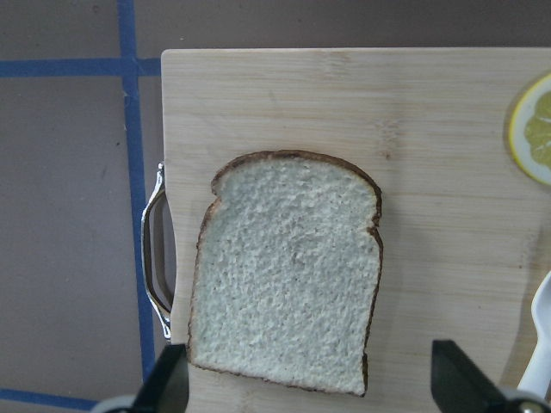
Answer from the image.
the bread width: 9.8 centimeters
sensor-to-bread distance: 21.2 centimeters
